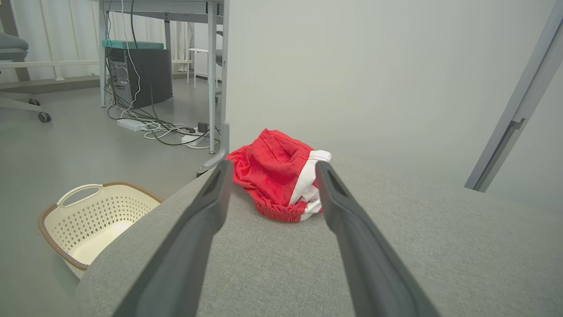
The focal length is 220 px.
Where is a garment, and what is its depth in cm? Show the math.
Location: (281, 180)
Opposite edges: (261, 214), (293, 139)
Size in pixels = √((293 - 261)² + (214 - 139)²) = 82 px
Actual size ≈ 12.1 cm
Depth = focal length × actual size / size in pixels = 220 × 12.1 / 82 = 32.5 cm
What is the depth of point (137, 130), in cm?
145.6
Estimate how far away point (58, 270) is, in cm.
57.9
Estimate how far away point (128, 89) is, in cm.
167.0
